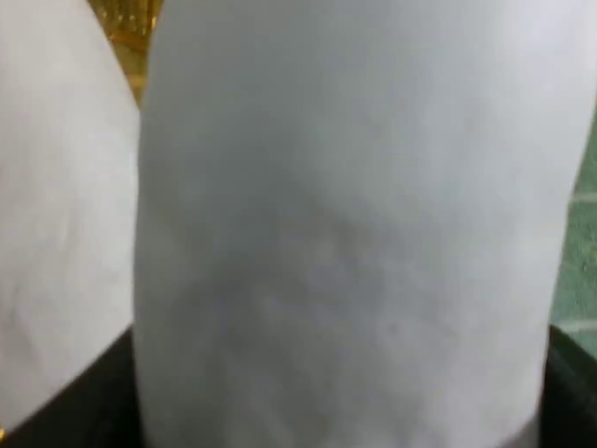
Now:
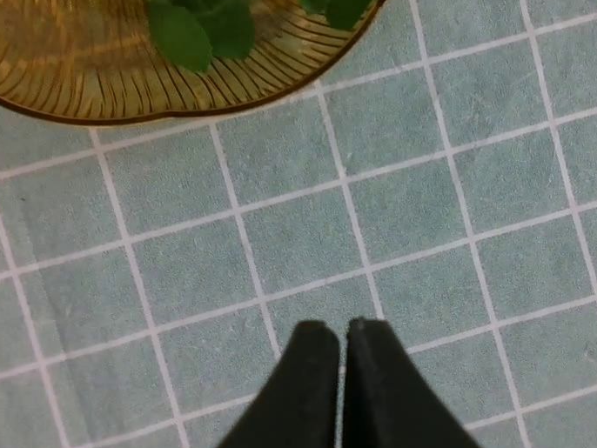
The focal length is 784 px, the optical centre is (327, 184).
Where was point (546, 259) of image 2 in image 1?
out of view
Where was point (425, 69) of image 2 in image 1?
out of view
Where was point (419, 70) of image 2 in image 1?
out of view
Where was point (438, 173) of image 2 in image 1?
out of view
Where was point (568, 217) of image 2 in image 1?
out of view
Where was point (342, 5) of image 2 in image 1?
out of view
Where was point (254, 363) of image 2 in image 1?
out of view
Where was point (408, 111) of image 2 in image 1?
out of view
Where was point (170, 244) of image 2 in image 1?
out of view
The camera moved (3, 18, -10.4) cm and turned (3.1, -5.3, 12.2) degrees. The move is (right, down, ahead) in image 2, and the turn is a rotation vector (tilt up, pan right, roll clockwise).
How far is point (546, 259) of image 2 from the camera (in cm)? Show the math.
In image 1: out of view, so can't triangulate
Estimated depth ≈ 34.2 cm
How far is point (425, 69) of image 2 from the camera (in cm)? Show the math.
In image 1: out of view, so can't triangulate
Estimated depth ≈ 33.4 cm
